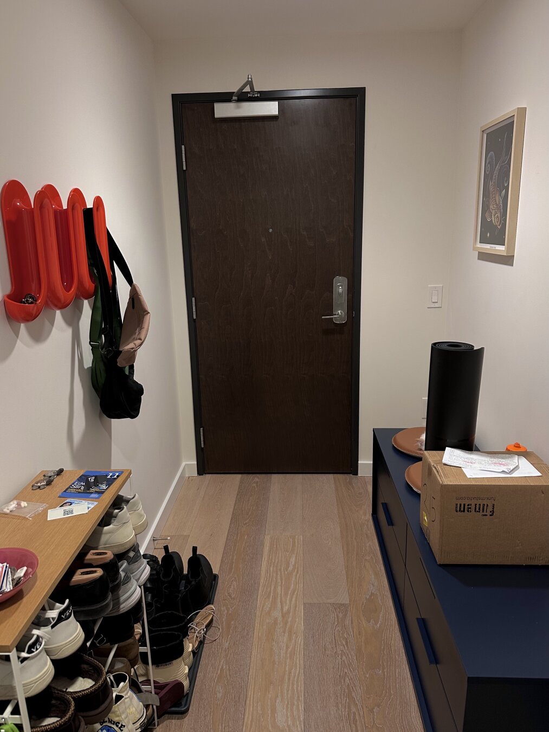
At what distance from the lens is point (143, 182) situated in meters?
2.66

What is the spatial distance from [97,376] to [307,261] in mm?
1540

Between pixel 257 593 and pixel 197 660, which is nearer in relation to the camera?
pixel 197 660

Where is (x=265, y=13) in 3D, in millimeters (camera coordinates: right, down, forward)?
(-42, -1616, 2514)

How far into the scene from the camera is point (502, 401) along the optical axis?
7.19 ft

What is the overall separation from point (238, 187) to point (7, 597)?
246 cm

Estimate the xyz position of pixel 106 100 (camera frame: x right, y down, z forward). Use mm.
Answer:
(-669, -1059, 2184)

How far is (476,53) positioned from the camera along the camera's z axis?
254cm

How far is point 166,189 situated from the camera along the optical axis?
9.95ft

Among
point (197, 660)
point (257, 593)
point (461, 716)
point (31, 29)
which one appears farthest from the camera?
point (257, 593)

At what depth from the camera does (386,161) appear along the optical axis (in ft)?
9.67

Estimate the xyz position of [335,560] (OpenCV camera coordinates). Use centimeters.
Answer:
(28, 90, 254)

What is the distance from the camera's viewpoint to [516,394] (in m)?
2.05

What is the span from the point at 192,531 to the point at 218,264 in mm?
1456

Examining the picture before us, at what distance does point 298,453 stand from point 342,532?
710mm

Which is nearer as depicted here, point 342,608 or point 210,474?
point 342,608

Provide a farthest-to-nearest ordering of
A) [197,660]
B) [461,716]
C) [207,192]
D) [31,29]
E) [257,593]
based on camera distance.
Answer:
[207,192] > [257,593] > [197,660] > [31,29] > [461,716]

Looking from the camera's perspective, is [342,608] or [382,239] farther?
[382,239]

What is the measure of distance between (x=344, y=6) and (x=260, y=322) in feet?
5.19

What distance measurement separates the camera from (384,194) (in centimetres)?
299

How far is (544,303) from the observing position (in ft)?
5.96

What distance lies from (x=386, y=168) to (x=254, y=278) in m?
0.93

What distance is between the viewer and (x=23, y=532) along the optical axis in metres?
1.24
